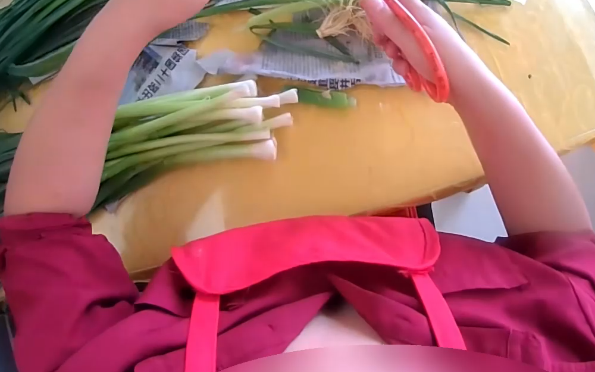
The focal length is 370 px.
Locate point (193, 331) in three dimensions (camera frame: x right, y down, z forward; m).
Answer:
(-0.065, 0.091, 0.209)

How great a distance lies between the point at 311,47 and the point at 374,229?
0.744ft

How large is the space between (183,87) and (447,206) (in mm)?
788

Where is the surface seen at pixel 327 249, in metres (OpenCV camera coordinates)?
(0.021, 0.045, 0.254)

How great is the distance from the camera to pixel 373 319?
0.731 ft

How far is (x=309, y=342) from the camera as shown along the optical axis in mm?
214

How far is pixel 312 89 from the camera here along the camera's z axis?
392 millimetres

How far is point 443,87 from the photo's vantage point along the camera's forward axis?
0.259m

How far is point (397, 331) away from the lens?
0.695ft

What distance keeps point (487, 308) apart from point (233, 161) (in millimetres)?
285

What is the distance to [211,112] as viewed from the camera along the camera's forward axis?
36.1 centimetres

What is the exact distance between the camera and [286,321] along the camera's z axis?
0.222 metres

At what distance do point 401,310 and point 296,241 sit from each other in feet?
0.304

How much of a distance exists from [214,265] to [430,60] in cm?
22.5

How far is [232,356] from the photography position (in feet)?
0.653

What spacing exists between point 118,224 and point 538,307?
0.440 metres

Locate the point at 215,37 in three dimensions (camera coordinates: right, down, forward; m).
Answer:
(-0.104, -0.184, 0.423)

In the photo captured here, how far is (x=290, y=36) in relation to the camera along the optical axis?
0.411 metres
